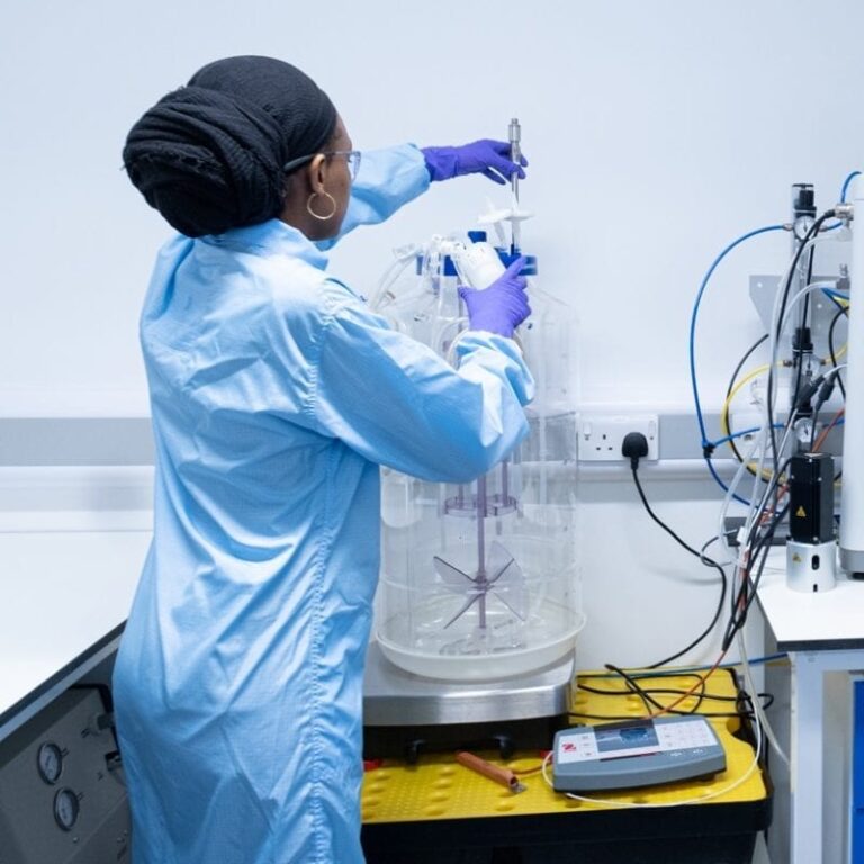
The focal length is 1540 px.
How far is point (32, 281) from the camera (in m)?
2.914
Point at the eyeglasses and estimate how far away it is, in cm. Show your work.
Location: (329, 154)
Endpoints: (282, 165), (359, 159)
Span in the image = sqrt((359 - 282)^2 + (165 - 159)^2) = 77 px
Actual span ≈ 11.0 cm
Depth = focal length * actual span / span in the image = 1540 * 11.0 / 77 = 220.0 cm
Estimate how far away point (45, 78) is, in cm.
285.2
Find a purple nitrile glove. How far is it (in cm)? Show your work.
Location: (474, 161)
Endpoints: (423, 156), (527, 162)
Span in the image = sqrt((527 - 423)^2 + (162 - 156)^2) = 104 px
Actual span ≈ 17.4 cm
Depth = focal length * actual span / span in the image = 1540 * 17.4 / 104 = 257.7 cm
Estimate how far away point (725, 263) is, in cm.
281.7
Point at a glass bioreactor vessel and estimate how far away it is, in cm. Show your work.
Location: (491, 523)
Endpoints: (480, 678), (491, 213)
Span in the image = sqrt((491 - 480)^2 + (678 - 213)^2) = 465 px
Actual span ≈ 82.2 cm
Depth = focal length * actual span / span in the image = 1540 * 82.2 / 465 = 272.2 cm
